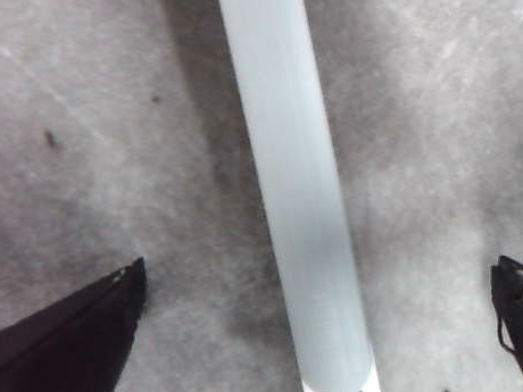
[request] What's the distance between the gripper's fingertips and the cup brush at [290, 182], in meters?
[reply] 0.030 meters.
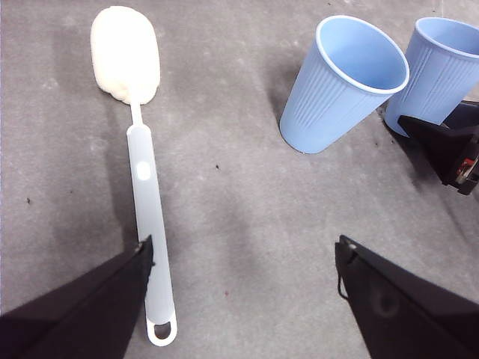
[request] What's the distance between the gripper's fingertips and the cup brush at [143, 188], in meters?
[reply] 0.145 meters.
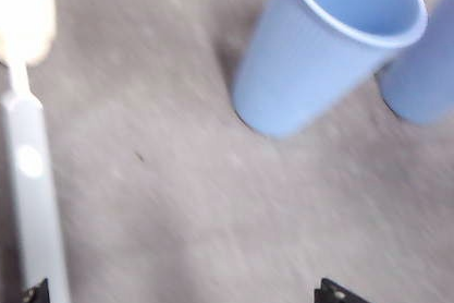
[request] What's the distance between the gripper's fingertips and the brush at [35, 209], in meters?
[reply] 0.138 meters.
